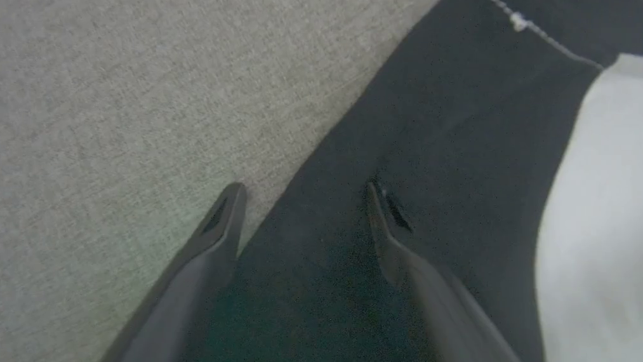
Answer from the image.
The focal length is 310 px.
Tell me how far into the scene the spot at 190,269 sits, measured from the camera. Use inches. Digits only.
2.8

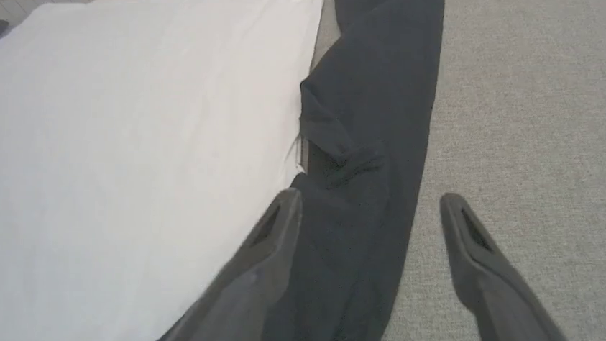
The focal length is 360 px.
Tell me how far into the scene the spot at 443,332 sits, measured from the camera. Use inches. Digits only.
6.1

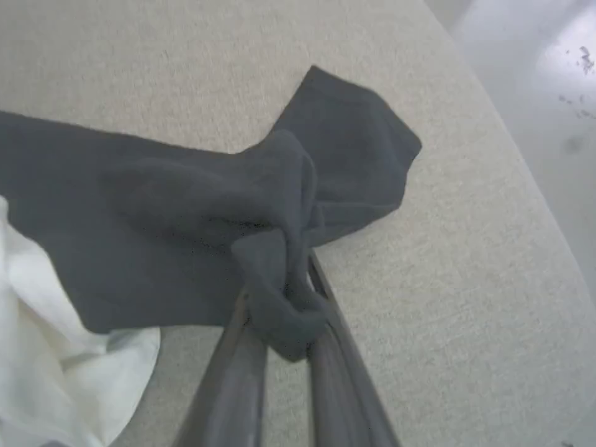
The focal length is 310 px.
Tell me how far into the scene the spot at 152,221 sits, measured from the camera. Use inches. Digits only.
6.4

